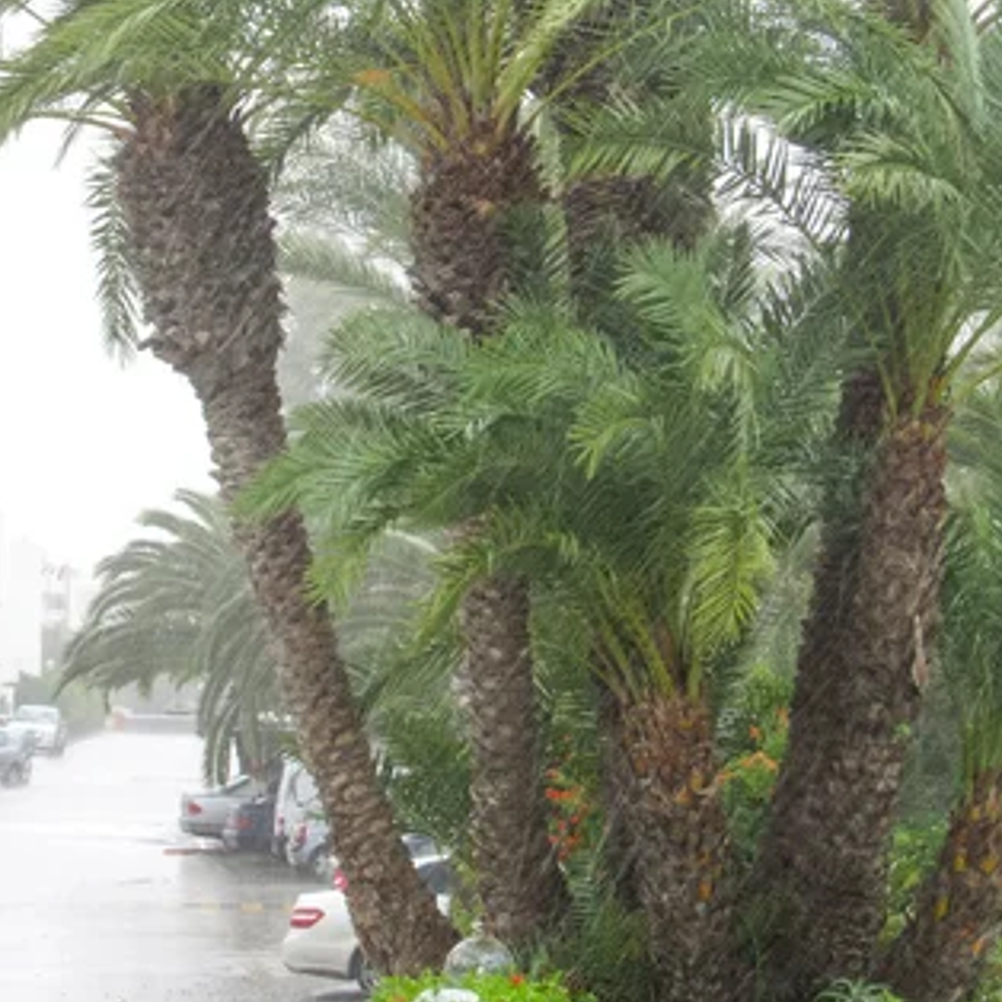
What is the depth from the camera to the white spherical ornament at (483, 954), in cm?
1232.0
